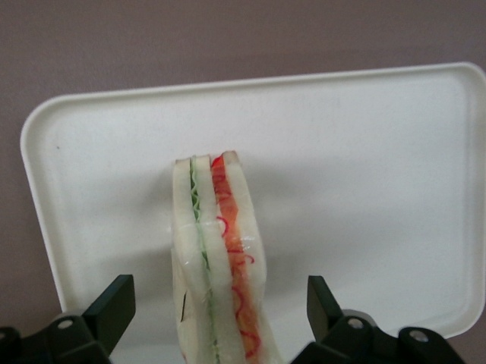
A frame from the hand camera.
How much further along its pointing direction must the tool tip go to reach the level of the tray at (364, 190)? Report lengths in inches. 4.0 inches
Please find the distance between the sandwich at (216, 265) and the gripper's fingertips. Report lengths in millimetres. 10 millimetres
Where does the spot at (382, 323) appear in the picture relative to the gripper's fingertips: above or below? below
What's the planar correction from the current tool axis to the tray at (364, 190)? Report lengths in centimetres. 11.9 centimetres right; 3.2 centimetres up
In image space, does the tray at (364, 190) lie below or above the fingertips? above
